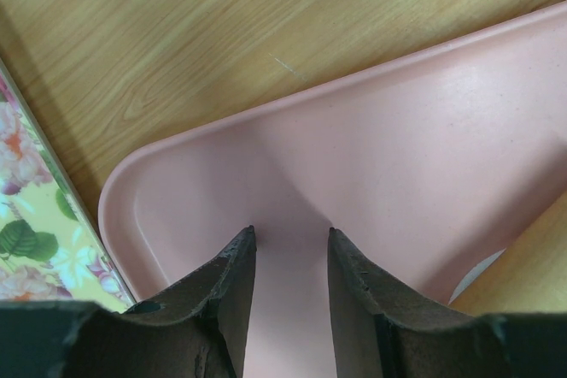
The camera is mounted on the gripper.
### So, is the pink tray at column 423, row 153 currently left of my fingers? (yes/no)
no

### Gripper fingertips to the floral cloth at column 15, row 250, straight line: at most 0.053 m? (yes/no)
no

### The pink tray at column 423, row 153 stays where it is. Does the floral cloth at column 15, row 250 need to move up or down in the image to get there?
up

